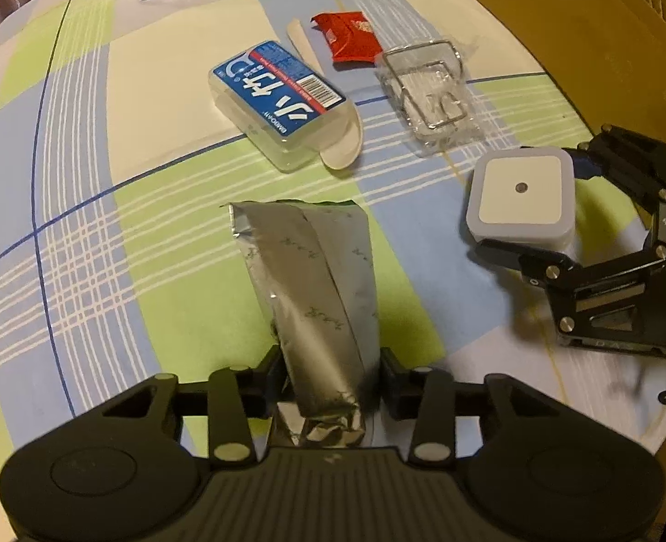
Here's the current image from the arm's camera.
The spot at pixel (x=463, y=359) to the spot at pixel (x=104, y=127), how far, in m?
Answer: 0.292 m
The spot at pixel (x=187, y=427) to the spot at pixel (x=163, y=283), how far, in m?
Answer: 0.082 m
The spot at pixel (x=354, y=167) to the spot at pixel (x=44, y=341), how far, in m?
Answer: 0.234 m
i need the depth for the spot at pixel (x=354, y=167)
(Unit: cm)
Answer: 21.0 cm
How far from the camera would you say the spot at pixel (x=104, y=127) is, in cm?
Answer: 19.5 cm
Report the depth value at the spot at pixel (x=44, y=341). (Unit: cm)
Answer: 15.8 cm
